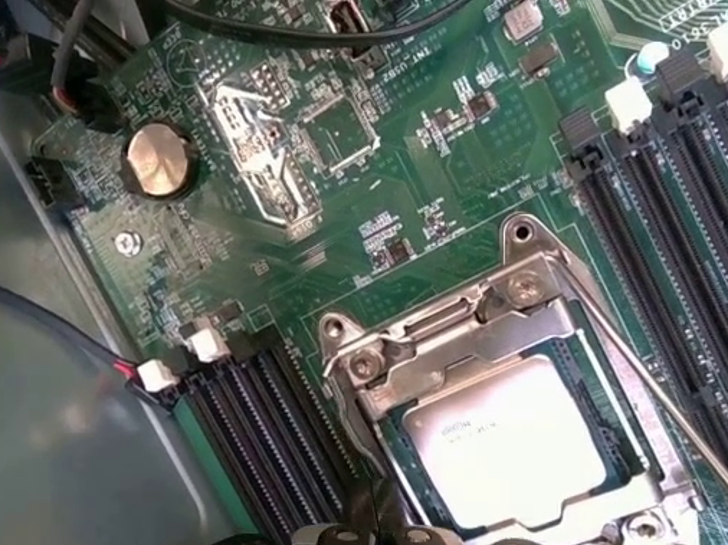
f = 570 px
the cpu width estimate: 43 millimetres
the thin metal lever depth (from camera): 139 millimetres
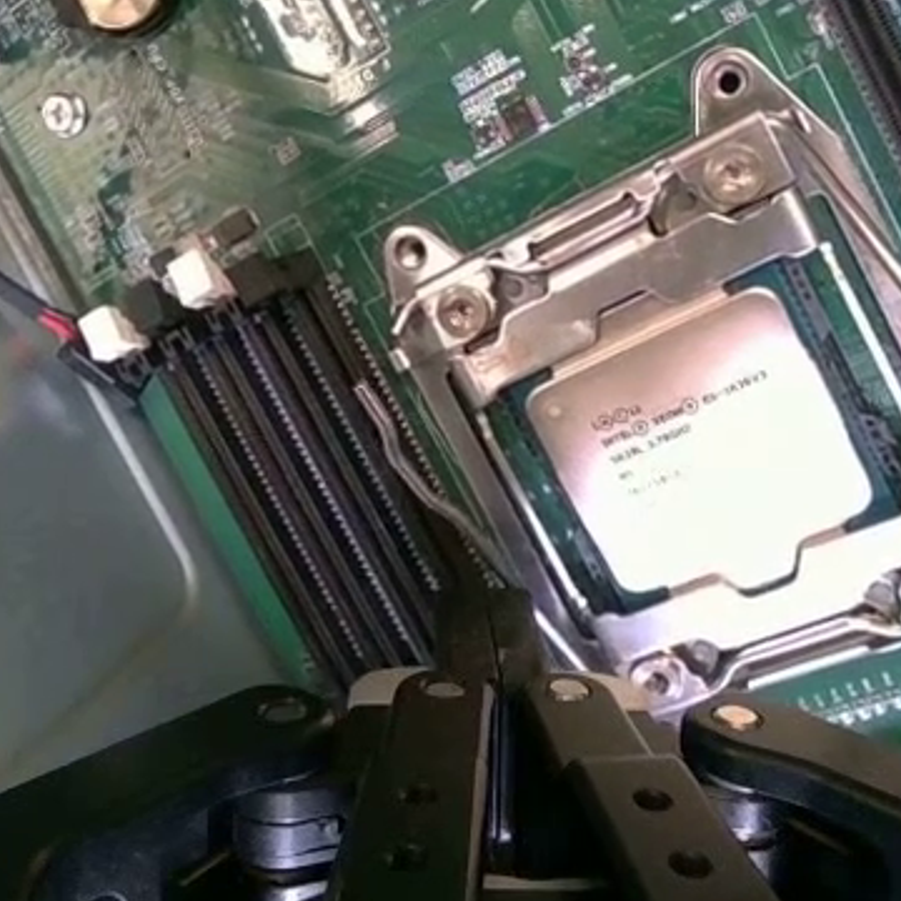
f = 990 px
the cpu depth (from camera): 152 millimetres
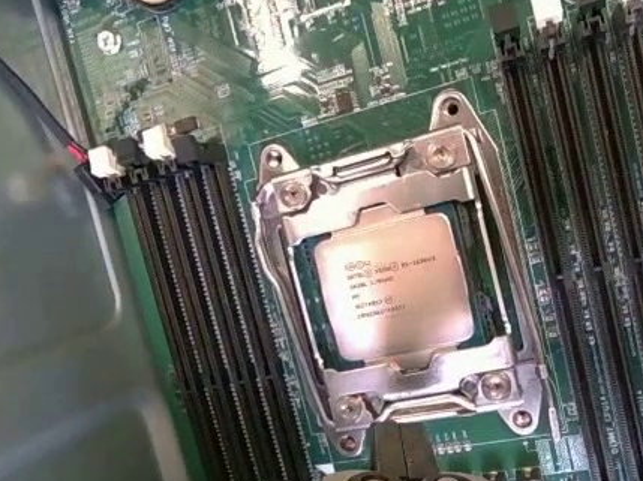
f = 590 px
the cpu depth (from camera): 177 millimetres
